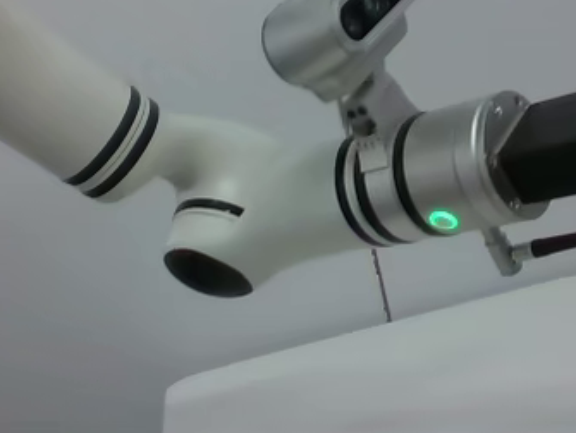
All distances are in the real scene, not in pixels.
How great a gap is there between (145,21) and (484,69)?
0.278m

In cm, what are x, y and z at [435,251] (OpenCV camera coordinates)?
(12.4, 3.0, 86.7)

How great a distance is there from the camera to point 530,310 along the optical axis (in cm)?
79.7

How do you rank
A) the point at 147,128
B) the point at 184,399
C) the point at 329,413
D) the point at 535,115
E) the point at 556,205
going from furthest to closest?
the point at 556,205 > the point at 184,399 > the point at 329,413 > the point at 147,128 > the point at 535,115

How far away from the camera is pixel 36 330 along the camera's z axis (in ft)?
2.763

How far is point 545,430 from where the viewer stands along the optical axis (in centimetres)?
57.3

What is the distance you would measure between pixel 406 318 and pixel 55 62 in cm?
44.0

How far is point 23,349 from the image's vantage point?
0.843 m

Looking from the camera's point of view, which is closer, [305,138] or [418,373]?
[418,373]

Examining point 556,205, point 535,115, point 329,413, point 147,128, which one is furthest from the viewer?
point 556,205

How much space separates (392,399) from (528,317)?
0.163m

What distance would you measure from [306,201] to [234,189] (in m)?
0.044

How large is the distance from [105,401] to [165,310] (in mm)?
87

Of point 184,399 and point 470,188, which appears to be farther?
point 184,399

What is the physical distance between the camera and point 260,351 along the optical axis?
85.9 cm

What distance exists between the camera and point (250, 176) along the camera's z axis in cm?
53.9

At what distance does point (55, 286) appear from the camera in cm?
83.9

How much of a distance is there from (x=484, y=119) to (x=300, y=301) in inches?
16.73

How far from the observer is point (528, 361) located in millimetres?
685

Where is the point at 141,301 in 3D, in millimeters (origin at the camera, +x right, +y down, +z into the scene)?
(-116, 68, 847)

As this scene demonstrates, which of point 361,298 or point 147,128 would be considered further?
point 361,298

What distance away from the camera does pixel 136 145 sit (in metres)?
0.529

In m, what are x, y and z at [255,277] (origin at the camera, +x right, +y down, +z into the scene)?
(-0.017, 0.032, 0.547)
